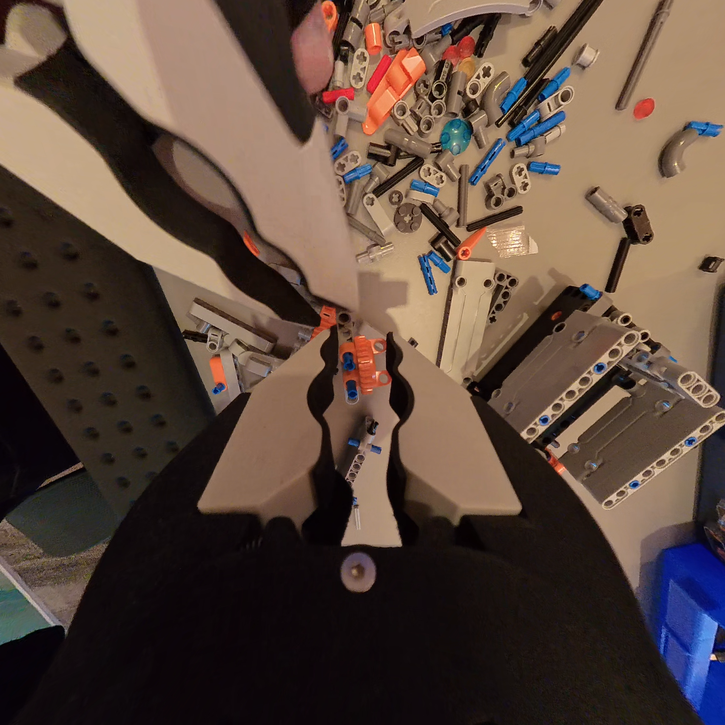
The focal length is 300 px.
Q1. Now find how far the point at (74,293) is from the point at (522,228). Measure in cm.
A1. Around 25.7 cm, point to point.

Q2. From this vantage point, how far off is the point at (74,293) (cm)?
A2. Roughly 17.2 cm.

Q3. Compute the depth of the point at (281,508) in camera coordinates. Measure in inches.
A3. Somewhere near 2.5 in.

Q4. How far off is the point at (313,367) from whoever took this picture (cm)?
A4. Maybe 10.5 cm.

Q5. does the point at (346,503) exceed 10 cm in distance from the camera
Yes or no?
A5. yes

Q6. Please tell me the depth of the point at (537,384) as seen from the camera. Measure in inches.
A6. Maybe 6.1 in.

